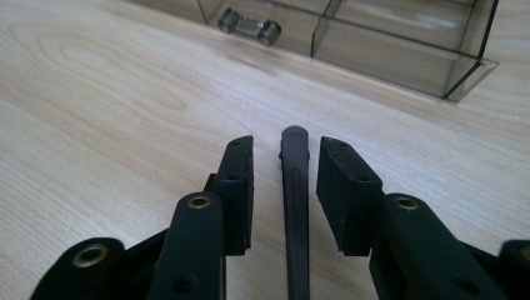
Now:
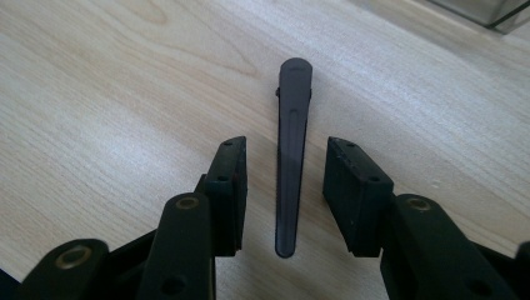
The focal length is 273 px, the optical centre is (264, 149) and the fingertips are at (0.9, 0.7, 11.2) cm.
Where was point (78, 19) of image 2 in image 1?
[112, 109]
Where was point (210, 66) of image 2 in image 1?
[221, 140]
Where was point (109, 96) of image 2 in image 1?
[131, 169]
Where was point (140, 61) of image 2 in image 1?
[161, 139]
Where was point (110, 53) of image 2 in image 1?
[136, 133]
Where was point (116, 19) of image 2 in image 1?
[144, 108]
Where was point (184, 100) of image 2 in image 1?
[197, 168]
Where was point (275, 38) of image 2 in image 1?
[275, 115]
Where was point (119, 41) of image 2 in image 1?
[144, 124]
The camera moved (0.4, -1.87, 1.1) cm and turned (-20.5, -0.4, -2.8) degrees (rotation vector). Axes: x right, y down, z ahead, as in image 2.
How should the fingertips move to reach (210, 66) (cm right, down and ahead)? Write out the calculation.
Same point in image 1: (221, 140)
Lens distortion: small
Corrected for the turn = (221, 140) rotated by (20.5, 0.4, 2.8) degrees = (223, 34)
Parallax in y = 34 - 66 = -32 px
Pixels from centre = 34 - 149 = -115 px
Depth = (focal length * move down - pixels from centre * move ahead) / parallax = (273 * (-1.87) - (-115) * 1.1) / (-32) = (-510.51 - (-126.5)) / (-32) = -384.01 / (-32) = 12.0 cm
Right of the camera = (x - centre x) * depth / focal length = (210 - 264) * 12.0 / 273 = -2.4 cm
Down from the camera = (y - centre y) * depth / focal length = (66 - 149) * 12.0 / 273 = -3.6 cm
Offset = (right, down, depth) - fingertips = (-2.4, -3.6, 12.0) - (0.9, 0.7, 11.2) = (-3.3, -4.3, 0.8) cm
Is that point where the fingertips would close? no
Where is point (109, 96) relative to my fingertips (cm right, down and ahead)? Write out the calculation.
Same point in image 1: (131, 169)
Lens distortion: small
Corrected for the turn = (131, 169) rotated by (20.5, 0.4, 2.8) degrees = (129, 62)
Parallax in y = 62 - 96 = -34 px
Pixels from centre = 62 - 149 = -87 px
Depth = (focal length * move down - pixels from centre * move ahead) / parallax = (273 * (-1.87) - (-87) * 1.1) / (-34) = (-510.51 - (-95.7)) / (-34) = -414.81 / (-34) = 12.2 cm
Right of the camera = (x - centre x) * depth / focal length = (109 - 264) * 12.2 / 273 = -6.9 cm
Down from the camera = (y - centre y) * depth / focal length = (96 - 149) * 12.2 / 273 = -2.4 cm
Offset = (right, down, depth) - fingertips = (-6.9, -2.4, 12.2) - (0.9, 0.7, 11.2) = (-7.8, -3.1, 1.0) cm
Is that point where the fingertips would close? no
